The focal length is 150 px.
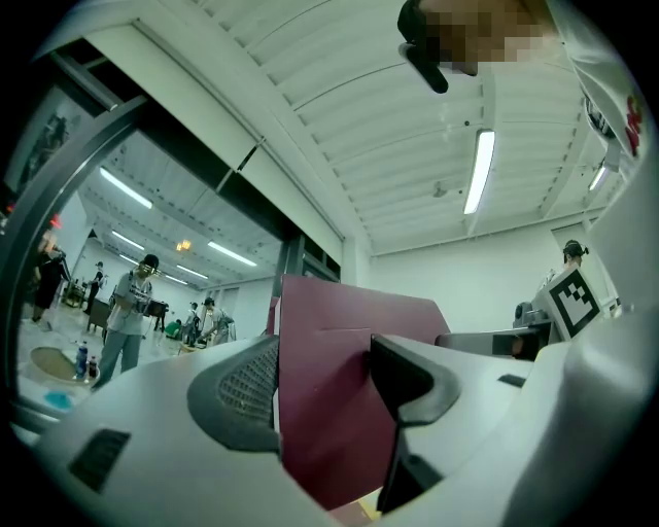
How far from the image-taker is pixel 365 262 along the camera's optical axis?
2705mm

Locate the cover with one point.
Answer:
(327, 407)

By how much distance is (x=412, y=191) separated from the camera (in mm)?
1960

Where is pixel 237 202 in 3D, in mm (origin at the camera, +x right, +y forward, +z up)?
(-816, 1244, 519)

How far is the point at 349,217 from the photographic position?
2226 mm

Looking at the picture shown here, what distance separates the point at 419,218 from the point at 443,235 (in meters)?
0.731

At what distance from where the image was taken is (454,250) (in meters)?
2.533

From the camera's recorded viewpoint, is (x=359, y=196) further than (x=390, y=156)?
Yes

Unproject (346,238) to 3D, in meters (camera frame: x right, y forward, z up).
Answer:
(0.307, 2.509, 0.349)

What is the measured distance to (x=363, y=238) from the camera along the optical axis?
2.802 meters

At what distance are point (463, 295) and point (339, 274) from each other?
225.8cm

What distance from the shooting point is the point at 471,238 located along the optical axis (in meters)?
2.439

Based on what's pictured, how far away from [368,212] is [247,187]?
1801 mm

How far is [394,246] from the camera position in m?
3.042

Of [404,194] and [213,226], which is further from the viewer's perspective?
[213,226]

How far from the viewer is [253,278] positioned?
514.7cm

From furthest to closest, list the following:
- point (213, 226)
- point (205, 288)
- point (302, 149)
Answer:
point (205, 288), point (213, 226), point (302, 149)

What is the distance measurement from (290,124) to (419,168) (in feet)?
5.150
